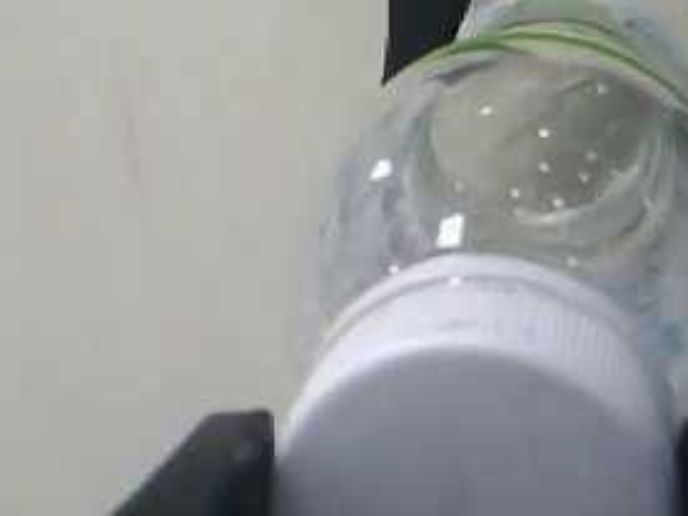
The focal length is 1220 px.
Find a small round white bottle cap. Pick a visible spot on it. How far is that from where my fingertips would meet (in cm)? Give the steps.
Where the fingertips would meet: at (490, 508), depth ≈ 12.0 cm
Small round white bottle cap: at (447, 442), depth ≈ 10.9 cm
Forward = object depth - fingertip depth = 10.9 - 12.0 = -1.1 cm
Right of the fingertips ≈ -0.4 cm
Down from the fingertips ≈ -0.9 cm
Straight-line distance = √(forward² + right² + down²) = √((-1.1)² + (-0.4)² + (-0.9)²) = 1.5 cm
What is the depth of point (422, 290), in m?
0.118
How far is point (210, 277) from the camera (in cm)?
40.5
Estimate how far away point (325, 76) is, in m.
0.383
